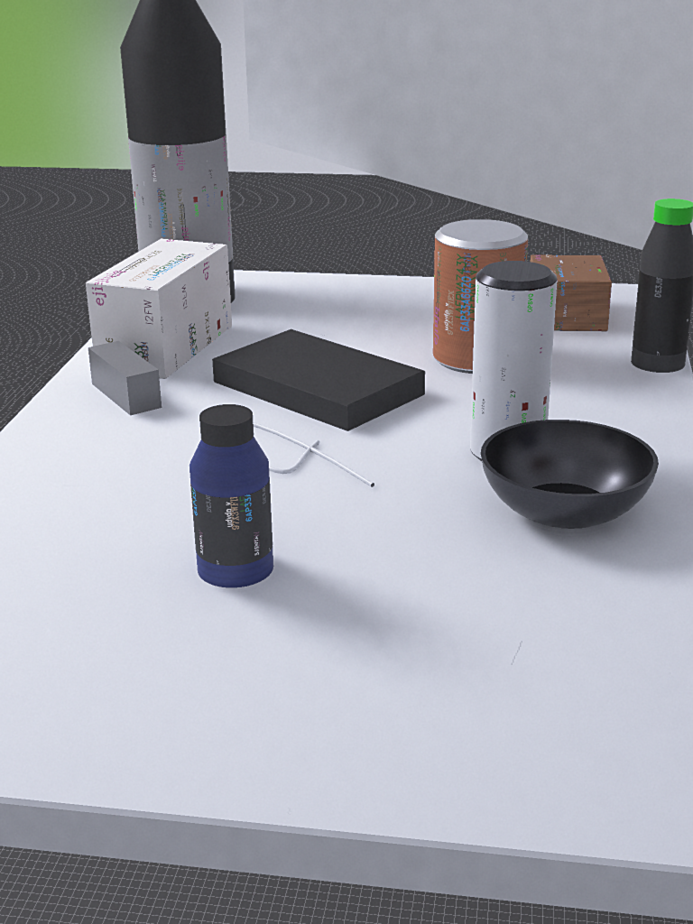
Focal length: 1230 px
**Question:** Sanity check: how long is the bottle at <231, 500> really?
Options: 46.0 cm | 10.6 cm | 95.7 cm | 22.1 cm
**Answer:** 10.6 cm

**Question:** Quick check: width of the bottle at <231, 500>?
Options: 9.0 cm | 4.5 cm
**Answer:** 4.5 cm

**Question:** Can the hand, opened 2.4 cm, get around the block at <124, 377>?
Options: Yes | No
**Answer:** No

